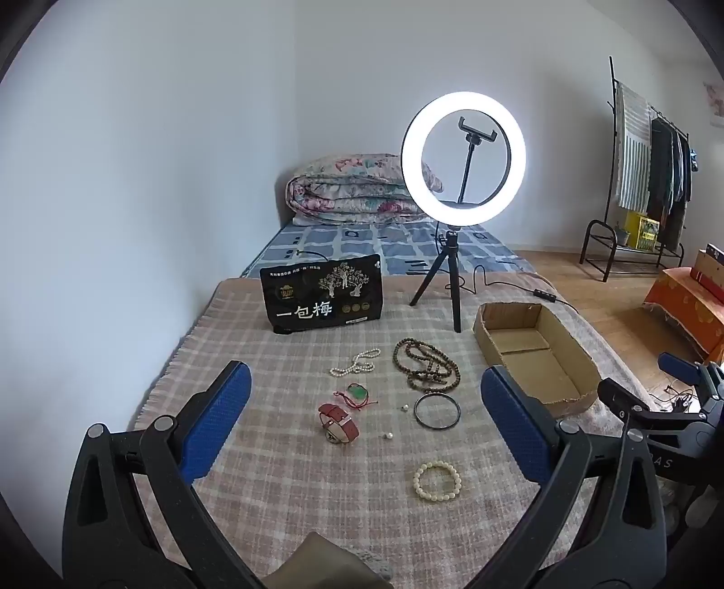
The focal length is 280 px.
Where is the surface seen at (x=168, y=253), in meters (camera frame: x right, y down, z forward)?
(-0.413, -0.068, 0.486)

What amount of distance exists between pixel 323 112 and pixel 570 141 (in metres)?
1.86

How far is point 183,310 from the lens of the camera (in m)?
0.54

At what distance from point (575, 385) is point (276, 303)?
596 millimetres

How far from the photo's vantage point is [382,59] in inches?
52.35

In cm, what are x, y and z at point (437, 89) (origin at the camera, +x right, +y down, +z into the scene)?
(47.7, -126.0, 142.1)

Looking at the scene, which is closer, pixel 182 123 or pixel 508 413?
pixel 508 413

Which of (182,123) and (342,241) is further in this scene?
(342,241)

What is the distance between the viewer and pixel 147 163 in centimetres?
37.9

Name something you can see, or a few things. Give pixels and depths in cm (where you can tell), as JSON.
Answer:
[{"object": "brown bead necklace", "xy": [426, 364]}, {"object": "cream bead bracelet", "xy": [437, 480]}, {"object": "folded quilt", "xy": [353, 190], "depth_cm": 127.2}, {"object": "pink checked blanket", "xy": [281, 490], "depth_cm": 27.0}, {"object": "red-strap watch", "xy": [338, 422], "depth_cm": 31.8}, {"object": "black snack bag", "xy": [322, 299], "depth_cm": 55.6}]

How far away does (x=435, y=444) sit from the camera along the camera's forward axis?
330 mm

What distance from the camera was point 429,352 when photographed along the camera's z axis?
1.658ft

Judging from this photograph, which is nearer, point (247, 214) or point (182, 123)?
point (182, 123)

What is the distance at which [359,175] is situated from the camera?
120.8cm

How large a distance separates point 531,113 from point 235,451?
2.31m

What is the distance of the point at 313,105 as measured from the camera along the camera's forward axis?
4.828 feet

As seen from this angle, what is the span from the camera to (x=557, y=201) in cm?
174.5

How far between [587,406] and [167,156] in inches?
36.48
